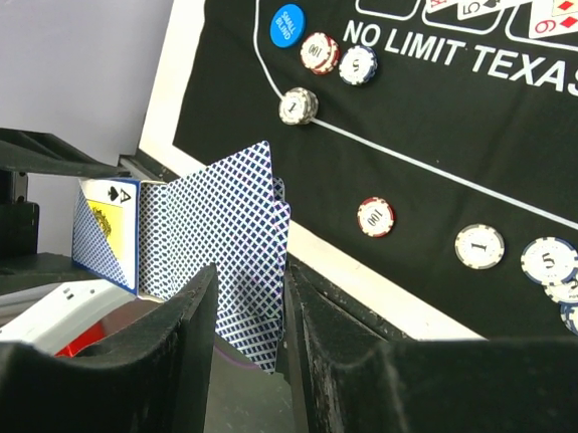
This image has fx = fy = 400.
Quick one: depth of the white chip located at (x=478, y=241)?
About 35.2 centimeters

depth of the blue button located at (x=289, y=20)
About 47.8 centimeters

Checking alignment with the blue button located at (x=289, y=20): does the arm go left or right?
Right

